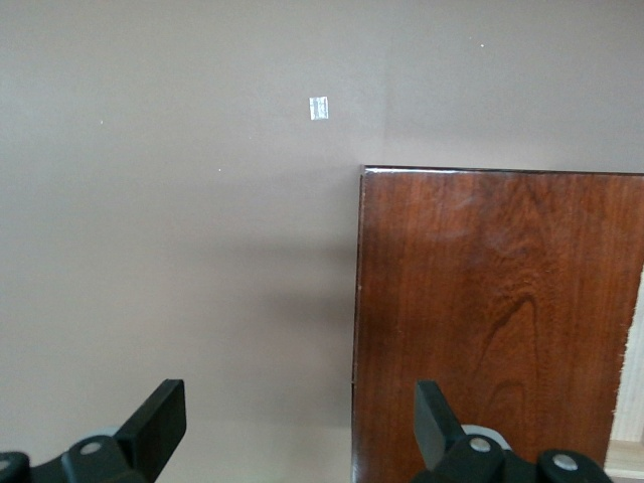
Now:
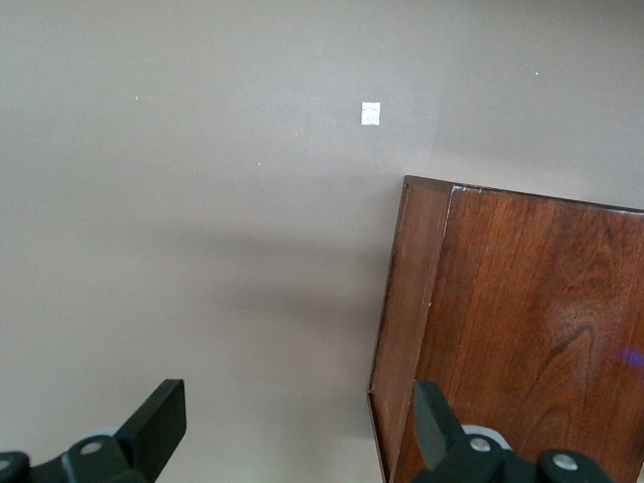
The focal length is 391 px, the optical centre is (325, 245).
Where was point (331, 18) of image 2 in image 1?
[268, 21]
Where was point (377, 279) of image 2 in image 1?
[347, 270]
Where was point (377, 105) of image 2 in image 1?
[324, 99]
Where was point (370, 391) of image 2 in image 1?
[353, 382]
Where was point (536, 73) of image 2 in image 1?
[482, 45]
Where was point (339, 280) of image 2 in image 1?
[310, 274]
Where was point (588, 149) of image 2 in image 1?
[548, 115]
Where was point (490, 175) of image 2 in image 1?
[448, 154]
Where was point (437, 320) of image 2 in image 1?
[369, 303]
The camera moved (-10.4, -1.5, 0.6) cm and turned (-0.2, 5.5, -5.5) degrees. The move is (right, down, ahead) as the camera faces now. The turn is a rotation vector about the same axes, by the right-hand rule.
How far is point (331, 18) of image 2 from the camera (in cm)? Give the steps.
In image 1: (268, 21)
Lens distortion: small
Corrected for the turn = (268, 21) rotated by (0.2, -5.5, 5.5) degrees = (251, 9)
Disparity in x = 251 − 331 = -80 px
Pixels from centre = 251 − 325 = -74 px
Depth = (focal length × move right − pixels from centre × move ahead) / disparity = (391 × (-10.4) − (-74) × 0.6) / (-80) = (-4066.4 − (-44.4)) / (-80) = -4022 / (-80) = 50.3 cm
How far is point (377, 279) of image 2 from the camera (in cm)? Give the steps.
In image 1: (347, 270)
Lens distortion: small
Corrected for the turn = (347, 270) rotated by (0.2, -5.5, 5.5) degrees = (307, 269)
Disparity in x = 307 − 377 = -70 px
Pixels from centre = 307 − 325 = -18 px
Depth = (focal length × move right − pixels from centre × move ahead) / disparity = (391 × (-10.4) − (-18) × 0.6) / (-70) = (-4066.4 − (-10.8)) / (-70) = -4055.6 / (-70) = 57.9 cm
